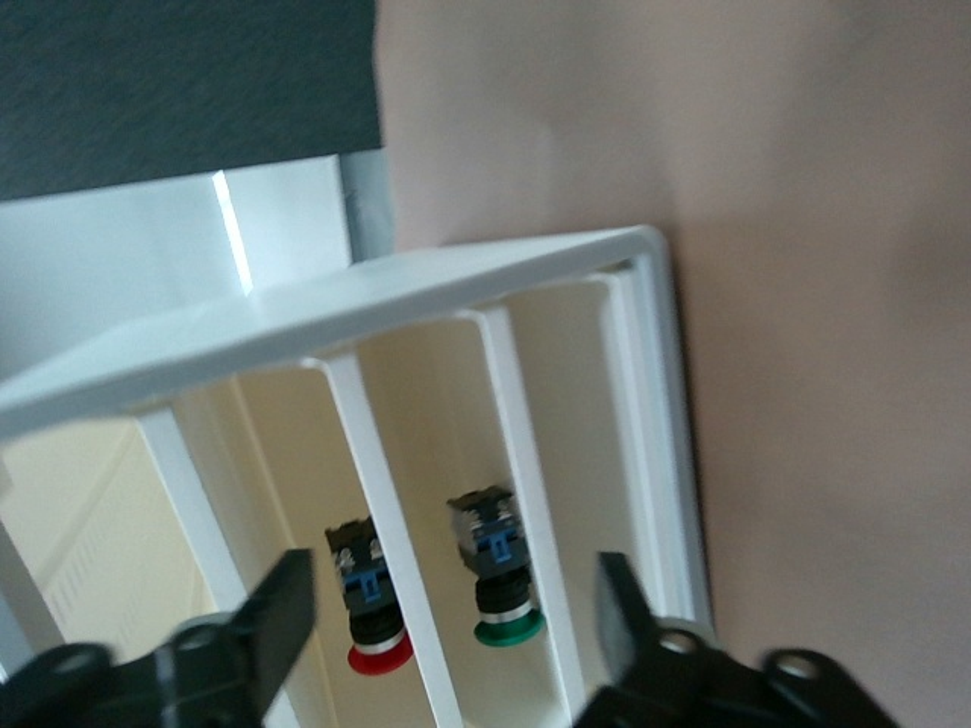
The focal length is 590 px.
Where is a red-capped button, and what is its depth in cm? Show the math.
Position in the image: (377, 610)
Endpoints: (341, 524), (386, 673)
Apparent span = sqrt((386 - 341)^2 + (673 - 524)^2) = 156 px
True span ≈ 8.2 cm
Distance = focal length * true span / apparent span = 590 * 8.2 / 156 = 31.0 cm
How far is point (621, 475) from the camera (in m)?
0.33
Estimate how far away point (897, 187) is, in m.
0.18
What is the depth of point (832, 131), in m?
0.19
